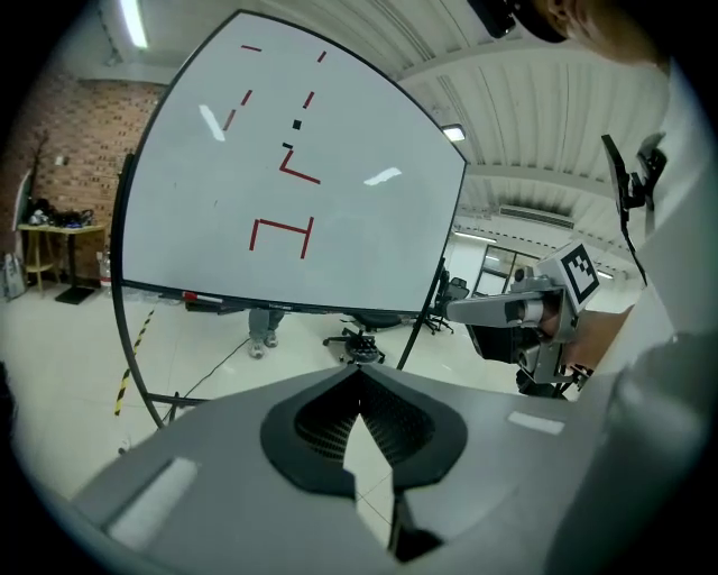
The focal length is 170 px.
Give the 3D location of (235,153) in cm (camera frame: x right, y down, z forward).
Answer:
(-30.1, -32.1, 29.0)

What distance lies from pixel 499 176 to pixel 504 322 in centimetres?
307.0

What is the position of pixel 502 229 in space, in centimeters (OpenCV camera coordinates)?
(408.0, -161.9, 387.9)

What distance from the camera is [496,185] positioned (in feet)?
7.432

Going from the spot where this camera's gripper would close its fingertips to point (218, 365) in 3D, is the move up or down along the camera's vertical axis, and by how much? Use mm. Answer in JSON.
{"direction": "down", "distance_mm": 598}

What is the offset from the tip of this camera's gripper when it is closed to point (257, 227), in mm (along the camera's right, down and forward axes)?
(-270, -204, 274)

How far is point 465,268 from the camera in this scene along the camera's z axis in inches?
195.00

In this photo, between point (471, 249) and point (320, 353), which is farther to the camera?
point (471, 249)

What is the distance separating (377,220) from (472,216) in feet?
13.641

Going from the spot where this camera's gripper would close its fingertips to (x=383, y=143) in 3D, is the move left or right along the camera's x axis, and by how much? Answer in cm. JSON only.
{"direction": "right", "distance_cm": 7.2}

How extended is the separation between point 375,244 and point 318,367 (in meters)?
1.337

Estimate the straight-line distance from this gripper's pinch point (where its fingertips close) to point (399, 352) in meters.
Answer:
2.338

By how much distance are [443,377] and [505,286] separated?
446.1cm

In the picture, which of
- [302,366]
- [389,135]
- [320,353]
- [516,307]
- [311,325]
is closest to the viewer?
[516,307]

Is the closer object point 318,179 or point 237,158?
point 237,158

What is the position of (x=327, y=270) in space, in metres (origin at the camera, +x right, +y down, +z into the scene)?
(-0.103, -0.051, 0.529)

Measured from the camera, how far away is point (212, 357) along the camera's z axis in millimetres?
1110

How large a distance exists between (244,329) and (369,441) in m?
1.630

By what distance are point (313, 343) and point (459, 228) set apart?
5.445m

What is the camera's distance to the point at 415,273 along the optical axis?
764mm

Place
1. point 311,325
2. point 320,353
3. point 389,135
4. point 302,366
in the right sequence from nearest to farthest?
1. point 389,135
2. point 302,366
3. point 320,353
4. point 311,325

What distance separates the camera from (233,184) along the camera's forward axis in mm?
318

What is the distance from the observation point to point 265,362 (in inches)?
51.75

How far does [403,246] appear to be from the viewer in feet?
2.194

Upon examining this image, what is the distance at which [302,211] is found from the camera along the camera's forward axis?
1.416ft

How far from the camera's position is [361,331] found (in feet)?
6.180

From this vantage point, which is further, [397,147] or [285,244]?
[397,147]
